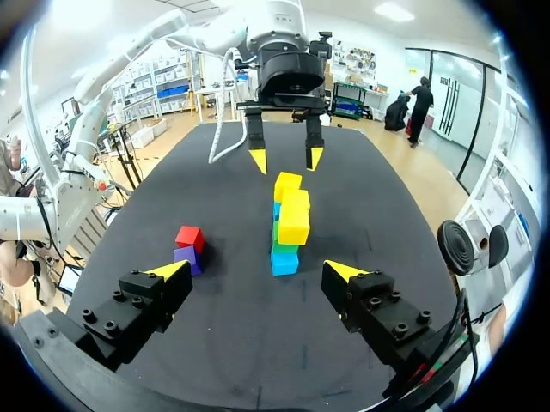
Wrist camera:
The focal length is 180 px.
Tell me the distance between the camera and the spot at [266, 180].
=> Roughly 380 mm
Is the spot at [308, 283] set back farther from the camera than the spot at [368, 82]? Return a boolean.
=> False
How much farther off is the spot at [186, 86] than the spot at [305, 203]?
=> Roughly 3232 mm
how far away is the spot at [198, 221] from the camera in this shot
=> Roughly 296 mm
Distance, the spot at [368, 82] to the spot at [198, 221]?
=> Roughly 4955 mm
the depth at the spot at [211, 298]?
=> Roughly 199 mm
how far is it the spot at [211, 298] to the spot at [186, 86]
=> Roughly 4637 mm
